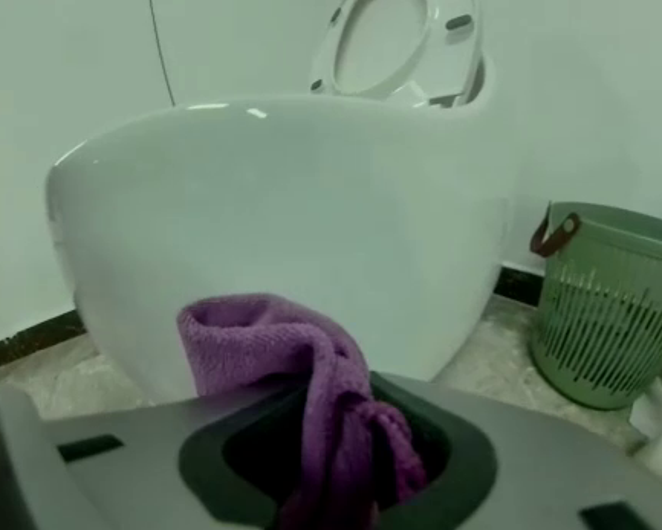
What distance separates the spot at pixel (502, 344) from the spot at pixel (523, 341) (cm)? 5.8 cm
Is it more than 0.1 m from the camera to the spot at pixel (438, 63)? yes
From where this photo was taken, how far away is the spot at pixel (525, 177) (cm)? 45.1 cm
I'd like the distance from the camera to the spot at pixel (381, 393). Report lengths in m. 0.086 m
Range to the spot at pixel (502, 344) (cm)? 43.2 cm
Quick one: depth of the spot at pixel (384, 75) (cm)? 31.8 cm
